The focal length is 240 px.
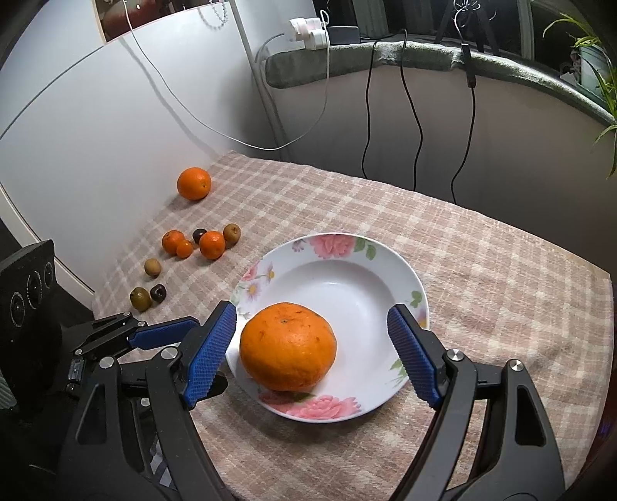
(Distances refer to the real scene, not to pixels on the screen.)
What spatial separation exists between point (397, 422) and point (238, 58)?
706 millimetres

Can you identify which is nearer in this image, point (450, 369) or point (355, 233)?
point (450, 369)

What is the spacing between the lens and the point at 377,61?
298 millimetres

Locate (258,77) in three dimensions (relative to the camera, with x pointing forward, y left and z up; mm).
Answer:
(484, 130, 422)

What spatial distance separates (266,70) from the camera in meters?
0.446

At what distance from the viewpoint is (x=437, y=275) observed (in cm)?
22.2

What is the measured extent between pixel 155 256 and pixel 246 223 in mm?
177

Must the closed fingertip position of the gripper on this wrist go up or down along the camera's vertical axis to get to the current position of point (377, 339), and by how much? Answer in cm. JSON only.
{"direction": "down", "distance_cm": 4.6}

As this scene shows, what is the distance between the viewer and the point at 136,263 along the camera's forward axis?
0.342m

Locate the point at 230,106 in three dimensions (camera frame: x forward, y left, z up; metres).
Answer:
(0.482, 0.194, 0.334)

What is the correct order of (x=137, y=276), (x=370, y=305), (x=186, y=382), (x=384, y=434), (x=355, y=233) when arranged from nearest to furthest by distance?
(x=186, y=382) → (x=384, y=434) → (x=370, y=305) → (x=355, y=233) → (x=137, y=276)

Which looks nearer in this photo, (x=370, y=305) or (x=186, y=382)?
(x=186, y=382)

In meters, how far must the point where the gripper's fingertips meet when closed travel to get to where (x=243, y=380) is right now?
0.098

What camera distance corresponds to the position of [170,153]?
0.419m

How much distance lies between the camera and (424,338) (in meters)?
0.082

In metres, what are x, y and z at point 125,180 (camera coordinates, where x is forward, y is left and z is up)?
(0.359, 0.372, 0.128)

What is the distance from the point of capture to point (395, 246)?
25.9 centimetres

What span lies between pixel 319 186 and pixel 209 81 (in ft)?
1.224

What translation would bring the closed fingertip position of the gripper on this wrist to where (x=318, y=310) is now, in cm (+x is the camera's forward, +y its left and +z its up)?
(9.6, -0.7, -2.9)

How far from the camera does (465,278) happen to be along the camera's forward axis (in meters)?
0.210

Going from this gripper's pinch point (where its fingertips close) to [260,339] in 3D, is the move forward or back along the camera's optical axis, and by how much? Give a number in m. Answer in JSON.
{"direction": "forward", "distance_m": 0.019}

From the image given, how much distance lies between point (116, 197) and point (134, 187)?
4.5 centimetres

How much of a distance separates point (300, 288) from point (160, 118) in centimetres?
44.4

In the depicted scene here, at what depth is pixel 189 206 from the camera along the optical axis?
0.419 m

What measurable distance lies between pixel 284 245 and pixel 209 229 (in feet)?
0.562

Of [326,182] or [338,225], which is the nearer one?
[338,225]

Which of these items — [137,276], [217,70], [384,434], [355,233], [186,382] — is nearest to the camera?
[186,382]
